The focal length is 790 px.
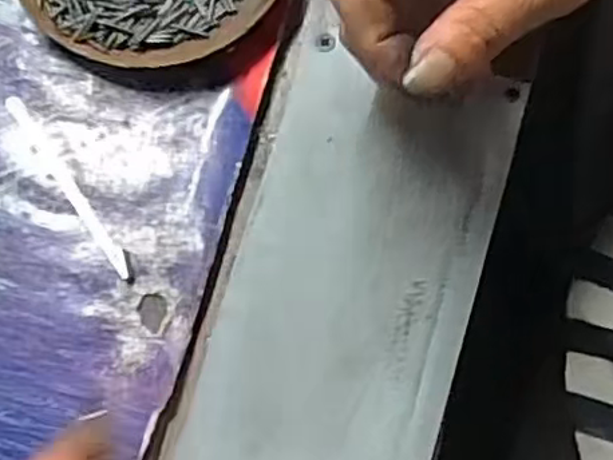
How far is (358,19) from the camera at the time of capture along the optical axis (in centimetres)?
26.0

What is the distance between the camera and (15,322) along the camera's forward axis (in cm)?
31.1

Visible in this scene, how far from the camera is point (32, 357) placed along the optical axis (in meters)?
0.308

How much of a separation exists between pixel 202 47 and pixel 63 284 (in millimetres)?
111

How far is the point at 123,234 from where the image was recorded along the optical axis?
0.316 m

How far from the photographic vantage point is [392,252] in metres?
0.310

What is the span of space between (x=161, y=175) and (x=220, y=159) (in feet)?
0.082

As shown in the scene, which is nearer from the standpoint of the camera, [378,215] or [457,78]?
[457,78]

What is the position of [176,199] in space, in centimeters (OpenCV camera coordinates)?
(-5.3, -1.2, 32.0)

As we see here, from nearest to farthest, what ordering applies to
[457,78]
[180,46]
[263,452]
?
[457,78] < [263,452] < [180,46]

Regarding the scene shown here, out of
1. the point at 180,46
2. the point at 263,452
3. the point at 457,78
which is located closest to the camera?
the point at 457,78

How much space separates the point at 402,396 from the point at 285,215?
0.274ft

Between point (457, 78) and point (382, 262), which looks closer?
point (457, 78)

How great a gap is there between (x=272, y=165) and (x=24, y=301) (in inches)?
4.45

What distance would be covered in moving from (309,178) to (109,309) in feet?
0.313

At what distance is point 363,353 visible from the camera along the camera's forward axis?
0.301 m

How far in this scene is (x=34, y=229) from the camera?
318mm

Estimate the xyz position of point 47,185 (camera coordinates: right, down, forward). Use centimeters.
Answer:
(-10.6, -1.8, 32.2)

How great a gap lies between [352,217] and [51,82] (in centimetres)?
13.9

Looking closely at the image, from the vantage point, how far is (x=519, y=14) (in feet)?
0.831

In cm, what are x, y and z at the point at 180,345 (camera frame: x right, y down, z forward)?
(-4.9, 4.5, 30.5)

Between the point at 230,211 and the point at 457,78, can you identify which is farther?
the point at 230,211

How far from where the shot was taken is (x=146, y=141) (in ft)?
1.069
